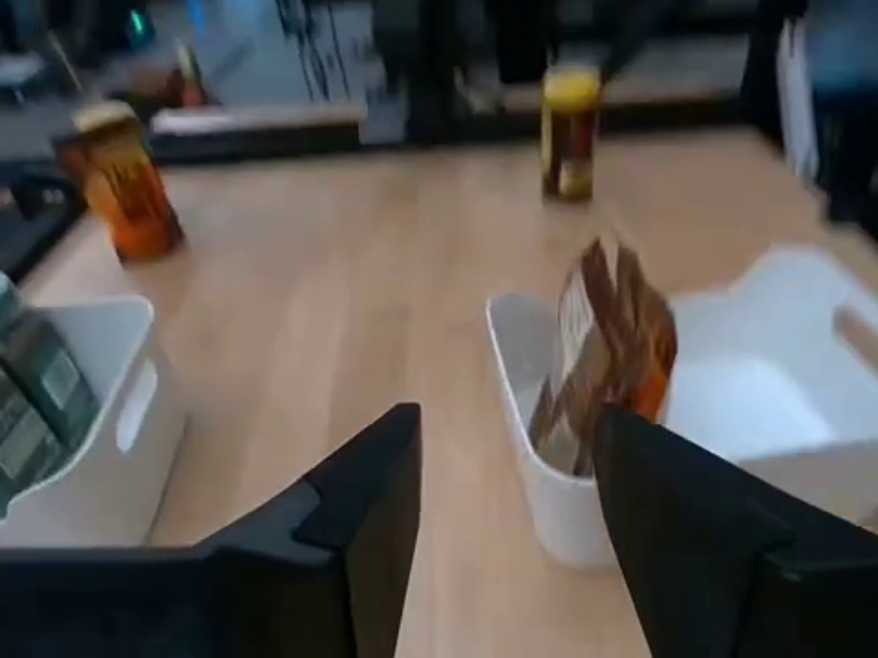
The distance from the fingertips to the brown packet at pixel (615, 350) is 15 centimeters.
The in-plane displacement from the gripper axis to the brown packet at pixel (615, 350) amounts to 6 centimeters to the right and 3 centimeters down.
